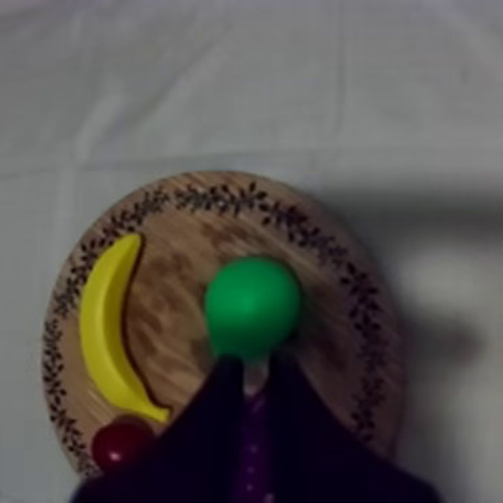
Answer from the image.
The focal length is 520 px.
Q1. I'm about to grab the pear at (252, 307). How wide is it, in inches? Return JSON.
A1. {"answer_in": 2.5}

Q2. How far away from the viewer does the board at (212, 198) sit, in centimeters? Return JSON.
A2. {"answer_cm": 39.8}

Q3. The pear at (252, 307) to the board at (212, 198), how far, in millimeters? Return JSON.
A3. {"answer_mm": 108}

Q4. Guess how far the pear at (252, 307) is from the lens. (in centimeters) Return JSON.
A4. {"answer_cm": 33.0}

